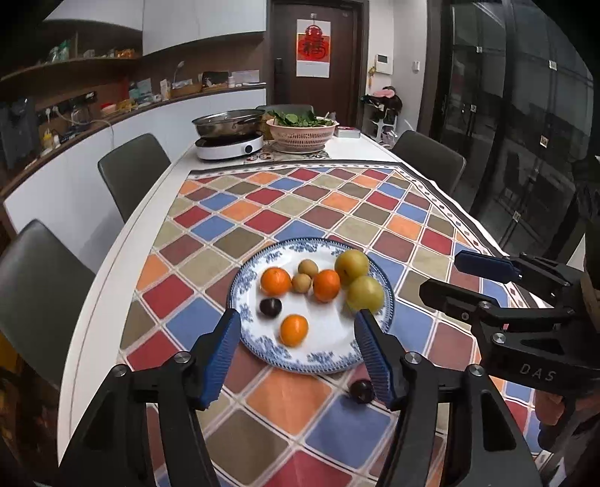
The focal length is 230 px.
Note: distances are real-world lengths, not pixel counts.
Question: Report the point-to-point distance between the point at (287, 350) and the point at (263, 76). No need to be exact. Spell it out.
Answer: Two hundred seventeen centimetres

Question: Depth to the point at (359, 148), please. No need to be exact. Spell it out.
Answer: Eighty-three centimetres

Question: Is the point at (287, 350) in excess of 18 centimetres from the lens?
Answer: Yes

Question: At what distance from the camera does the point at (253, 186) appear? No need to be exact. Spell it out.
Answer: Fifty-five centimetres

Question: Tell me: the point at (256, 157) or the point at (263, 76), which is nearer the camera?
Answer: The point at (256, 157)

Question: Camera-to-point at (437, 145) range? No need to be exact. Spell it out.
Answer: Sixty-seven centimetres

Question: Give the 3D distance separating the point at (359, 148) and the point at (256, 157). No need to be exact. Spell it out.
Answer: Forty-one centimetres

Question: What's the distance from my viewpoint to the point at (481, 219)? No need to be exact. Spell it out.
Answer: One hundred nineteen centimetres

